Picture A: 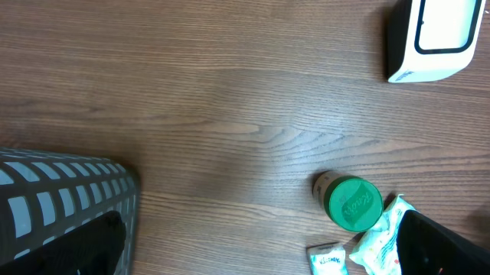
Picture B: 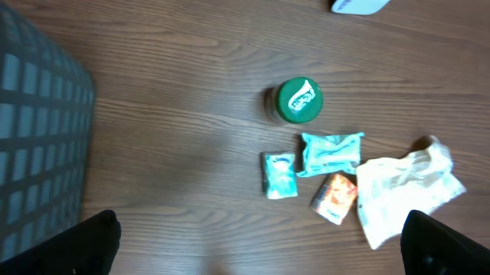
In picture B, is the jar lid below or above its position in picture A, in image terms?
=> Above
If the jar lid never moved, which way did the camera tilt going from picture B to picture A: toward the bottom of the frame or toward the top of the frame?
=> Toward the top of the frame
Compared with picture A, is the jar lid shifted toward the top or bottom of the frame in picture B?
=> Top
